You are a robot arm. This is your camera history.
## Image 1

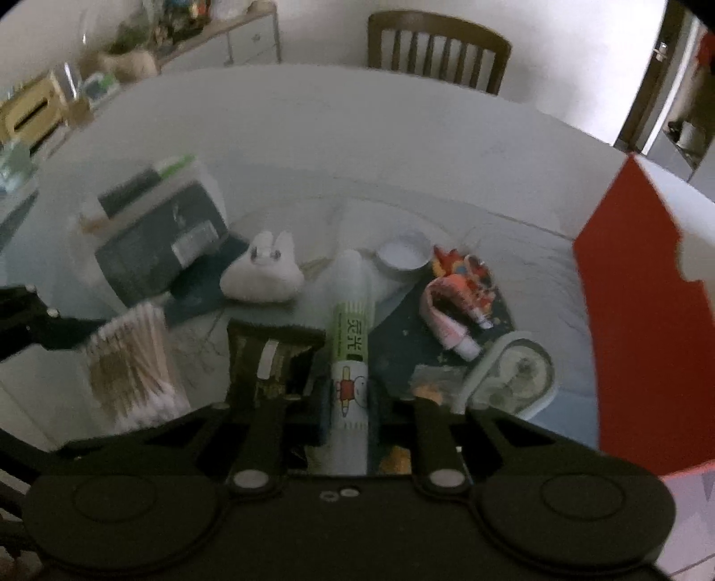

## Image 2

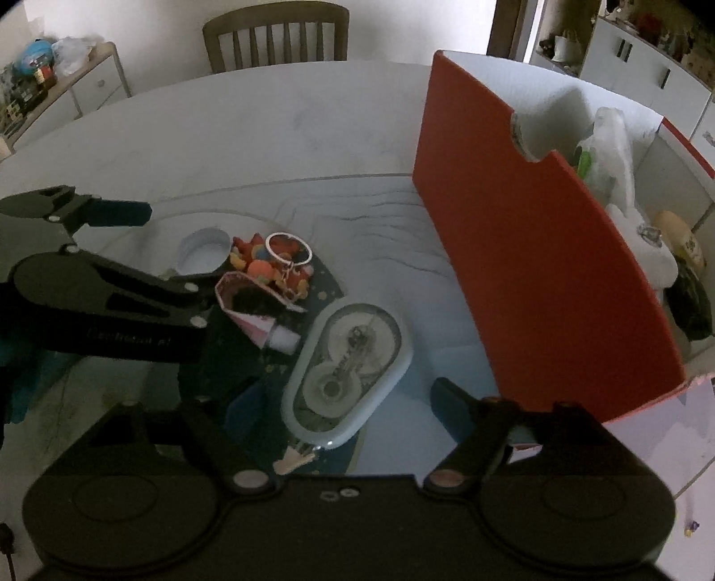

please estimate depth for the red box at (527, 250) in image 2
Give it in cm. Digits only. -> 12.5
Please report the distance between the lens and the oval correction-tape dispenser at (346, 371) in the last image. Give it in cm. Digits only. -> 15.6
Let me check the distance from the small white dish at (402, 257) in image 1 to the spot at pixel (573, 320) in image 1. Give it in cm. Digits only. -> 14.0
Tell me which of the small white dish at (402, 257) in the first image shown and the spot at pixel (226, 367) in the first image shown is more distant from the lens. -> small white dish at (402, 257) in the first image shown
